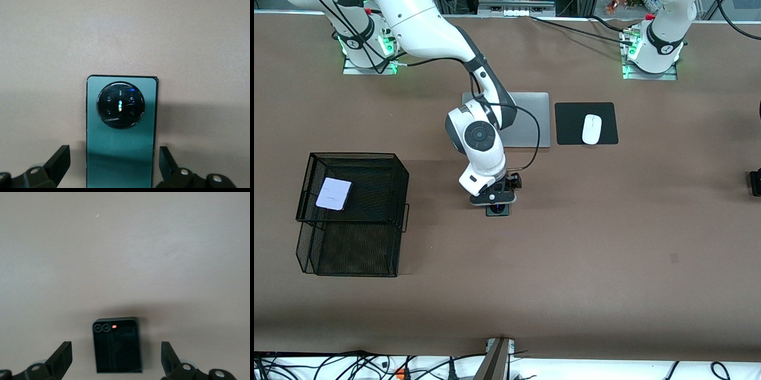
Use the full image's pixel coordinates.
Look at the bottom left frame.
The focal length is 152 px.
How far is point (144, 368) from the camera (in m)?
0.236
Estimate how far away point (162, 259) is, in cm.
22.3
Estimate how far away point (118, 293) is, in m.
0.236
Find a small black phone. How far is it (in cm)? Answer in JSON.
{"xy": [117, 345], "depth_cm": 21.5}
